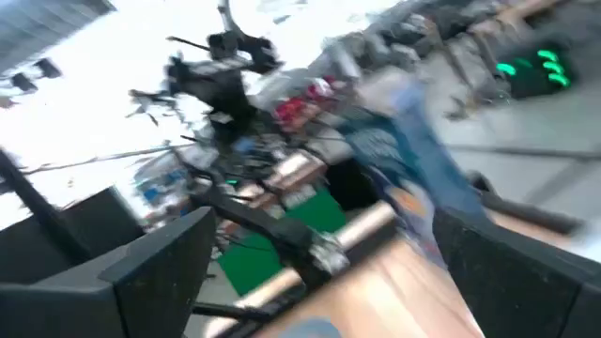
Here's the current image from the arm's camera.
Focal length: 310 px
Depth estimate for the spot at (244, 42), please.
Approximately 51 cm.
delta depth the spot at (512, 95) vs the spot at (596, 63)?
Estimated 45 cm.
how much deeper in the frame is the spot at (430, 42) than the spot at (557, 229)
Depth difference is 298 cm.
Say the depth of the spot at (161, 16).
Around 299 cm.
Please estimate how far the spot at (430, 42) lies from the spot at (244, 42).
My estimate is 353 cm.
